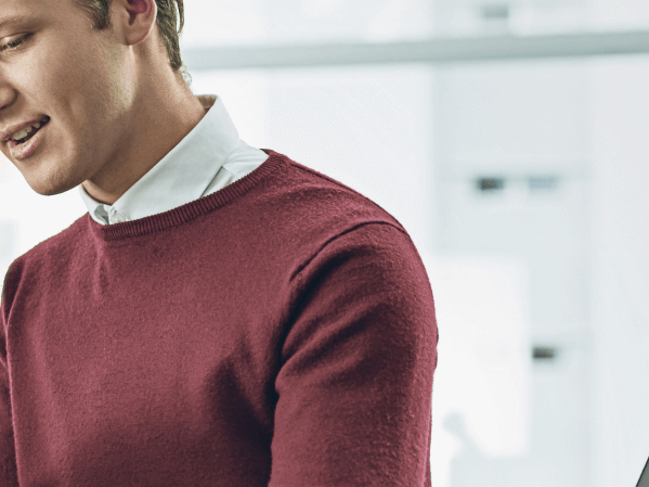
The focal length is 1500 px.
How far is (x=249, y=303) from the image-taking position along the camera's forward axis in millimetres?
1167

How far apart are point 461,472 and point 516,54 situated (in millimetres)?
1174

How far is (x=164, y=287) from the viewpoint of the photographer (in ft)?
4.08

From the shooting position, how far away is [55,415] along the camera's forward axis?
1276mm

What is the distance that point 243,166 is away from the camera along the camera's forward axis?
1.31 meters

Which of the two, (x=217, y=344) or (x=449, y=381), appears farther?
(x=449, y=381)

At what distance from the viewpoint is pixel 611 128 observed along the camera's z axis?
4.16 metres

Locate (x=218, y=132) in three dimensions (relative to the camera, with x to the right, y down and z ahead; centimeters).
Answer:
(-9, -10, 131)

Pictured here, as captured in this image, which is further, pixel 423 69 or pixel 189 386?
pixel 423 69

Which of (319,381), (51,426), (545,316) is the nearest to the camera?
(319,381)

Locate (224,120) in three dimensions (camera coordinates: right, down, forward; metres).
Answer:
(-0.09, -0.11, 1.33)

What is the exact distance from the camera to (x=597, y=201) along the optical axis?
4146mm

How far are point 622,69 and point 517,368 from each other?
0.88 m

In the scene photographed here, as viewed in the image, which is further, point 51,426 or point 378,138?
point 378,138

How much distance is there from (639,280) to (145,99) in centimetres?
299

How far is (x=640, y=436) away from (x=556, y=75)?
103 cm

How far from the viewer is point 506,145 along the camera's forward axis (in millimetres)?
4208

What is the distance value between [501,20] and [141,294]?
10.3 feet

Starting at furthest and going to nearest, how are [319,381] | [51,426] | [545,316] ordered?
[545,316], [51,426], [319,381]

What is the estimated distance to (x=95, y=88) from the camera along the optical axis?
126cm

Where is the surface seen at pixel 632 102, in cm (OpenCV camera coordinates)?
(85, -39, 417)

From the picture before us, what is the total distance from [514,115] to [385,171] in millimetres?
397

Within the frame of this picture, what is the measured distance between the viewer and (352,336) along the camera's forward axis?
3.60 ft
